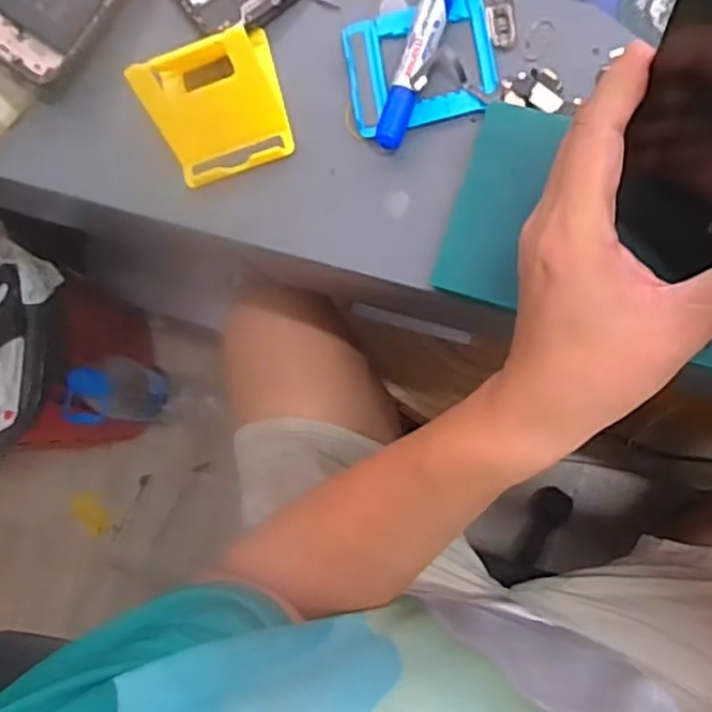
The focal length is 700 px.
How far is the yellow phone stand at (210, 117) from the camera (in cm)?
40.1
